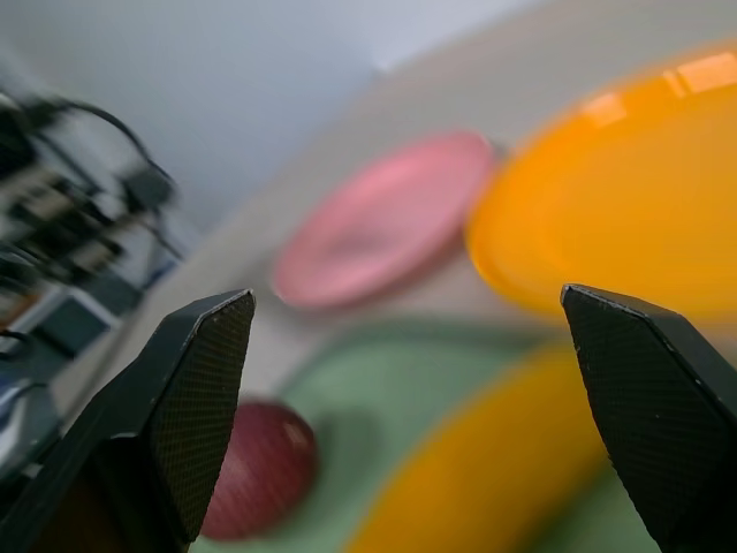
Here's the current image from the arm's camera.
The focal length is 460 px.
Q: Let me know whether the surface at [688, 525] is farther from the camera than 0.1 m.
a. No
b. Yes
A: a
